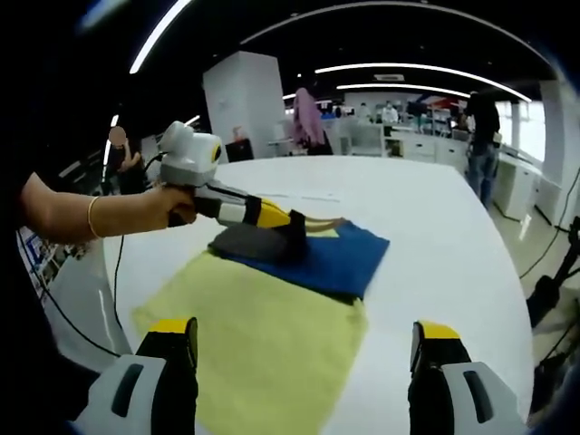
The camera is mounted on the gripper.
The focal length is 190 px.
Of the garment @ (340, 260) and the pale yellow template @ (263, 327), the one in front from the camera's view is the pale yellow template.
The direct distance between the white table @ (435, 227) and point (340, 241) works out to 22 centimetres.
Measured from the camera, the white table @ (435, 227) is 35 centimetres away.
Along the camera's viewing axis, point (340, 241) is 35 centimetres out.
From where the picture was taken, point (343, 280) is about 26 centimetres away.
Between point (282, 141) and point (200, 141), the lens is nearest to point (200, 141).
